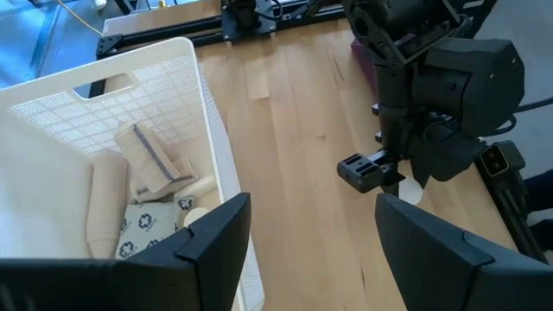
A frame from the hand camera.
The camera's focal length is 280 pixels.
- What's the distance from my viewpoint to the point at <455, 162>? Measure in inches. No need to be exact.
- about 12 in
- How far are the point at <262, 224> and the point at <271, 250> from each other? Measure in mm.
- about 48 mm
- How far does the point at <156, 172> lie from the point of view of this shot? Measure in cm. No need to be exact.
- about 45 cm
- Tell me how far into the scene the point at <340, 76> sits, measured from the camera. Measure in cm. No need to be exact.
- about 60 cm
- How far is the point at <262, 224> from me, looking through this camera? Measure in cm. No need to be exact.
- about 48 cm
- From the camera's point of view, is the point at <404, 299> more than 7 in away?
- no
